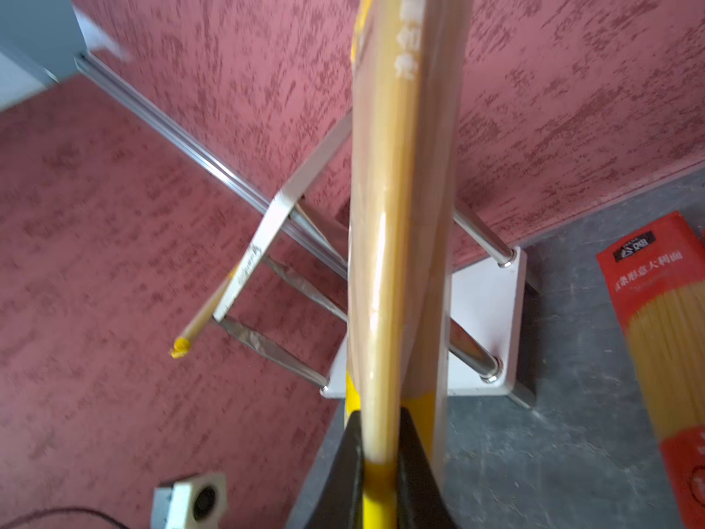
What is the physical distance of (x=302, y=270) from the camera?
86.6 cm

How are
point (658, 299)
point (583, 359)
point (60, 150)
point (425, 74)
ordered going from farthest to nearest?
point (60, 150), point (583, 359), point (658, 299), point (425, 74)

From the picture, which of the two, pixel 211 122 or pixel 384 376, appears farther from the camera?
pixel 211 122

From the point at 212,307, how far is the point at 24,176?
0.488 meters

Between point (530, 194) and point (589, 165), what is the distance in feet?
0.288

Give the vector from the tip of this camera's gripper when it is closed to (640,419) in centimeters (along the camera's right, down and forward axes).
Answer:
(24.3, 7.7, 14.6)

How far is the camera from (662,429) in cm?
20.2

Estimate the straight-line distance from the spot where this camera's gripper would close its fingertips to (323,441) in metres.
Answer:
0.693

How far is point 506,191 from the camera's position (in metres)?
0.485

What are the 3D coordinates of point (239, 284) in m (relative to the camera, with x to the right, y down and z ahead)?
(-0.145, 0.023, 0.402)

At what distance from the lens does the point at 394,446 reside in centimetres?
7.0

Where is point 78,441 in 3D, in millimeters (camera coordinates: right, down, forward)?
(-494, 300, 589)

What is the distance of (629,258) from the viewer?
0.293 metres

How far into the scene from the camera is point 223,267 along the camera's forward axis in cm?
77.9

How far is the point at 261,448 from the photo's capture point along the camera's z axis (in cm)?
70.5

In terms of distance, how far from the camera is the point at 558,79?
33.9 cm

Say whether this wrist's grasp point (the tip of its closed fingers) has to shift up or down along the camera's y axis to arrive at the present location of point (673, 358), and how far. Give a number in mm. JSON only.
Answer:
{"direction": "down", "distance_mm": 20}

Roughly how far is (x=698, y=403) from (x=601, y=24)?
34.3 centimetres

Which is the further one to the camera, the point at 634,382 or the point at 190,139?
the point at 190,139

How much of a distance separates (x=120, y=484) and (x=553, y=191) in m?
0.904

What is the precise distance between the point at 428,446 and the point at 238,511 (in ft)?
2.499

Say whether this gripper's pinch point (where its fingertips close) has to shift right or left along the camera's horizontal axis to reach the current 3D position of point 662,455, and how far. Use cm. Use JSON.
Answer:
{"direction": "right", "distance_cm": 21.4}

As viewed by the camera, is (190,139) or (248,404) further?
(190,139)

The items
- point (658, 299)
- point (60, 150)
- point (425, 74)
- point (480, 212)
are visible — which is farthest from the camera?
point (60, 150)

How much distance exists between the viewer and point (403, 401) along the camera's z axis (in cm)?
8.2

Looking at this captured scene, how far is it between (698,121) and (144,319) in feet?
3.137

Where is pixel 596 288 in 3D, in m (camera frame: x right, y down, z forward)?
(0.296, 0.027, 0.339)
